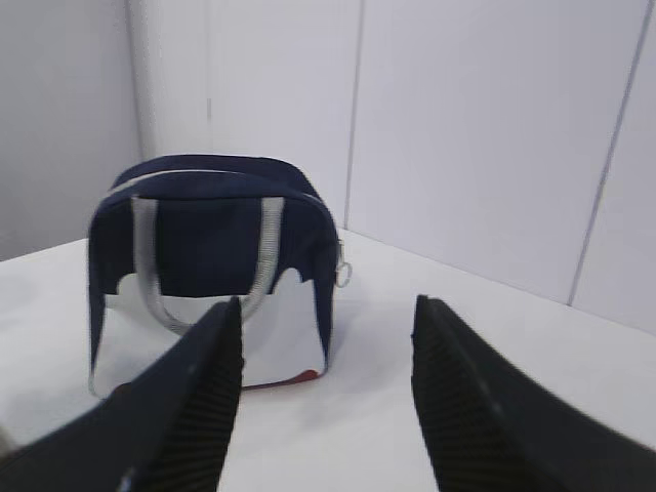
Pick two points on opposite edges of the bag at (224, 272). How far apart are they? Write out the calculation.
Physical span ≈ 23.7 cm
Endpoints: (89, 274), (335, 272)
Apparent span = √((335 − 89)² + (274 − 272)²) = 246 px
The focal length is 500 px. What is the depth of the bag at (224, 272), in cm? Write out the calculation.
Depth = focal length × physical span ÷ apparent span = 500 × 23.7 ÷ 246 = 48.2 cm
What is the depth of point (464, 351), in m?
0.09
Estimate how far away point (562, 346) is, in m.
0.60
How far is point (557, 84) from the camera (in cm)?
64.2
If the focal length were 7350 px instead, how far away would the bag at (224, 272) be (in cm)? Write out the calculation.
Depth = focal length × physical span ÷ apparent span = 7350 × 23.7 ÷ 246 = 708.1 cm
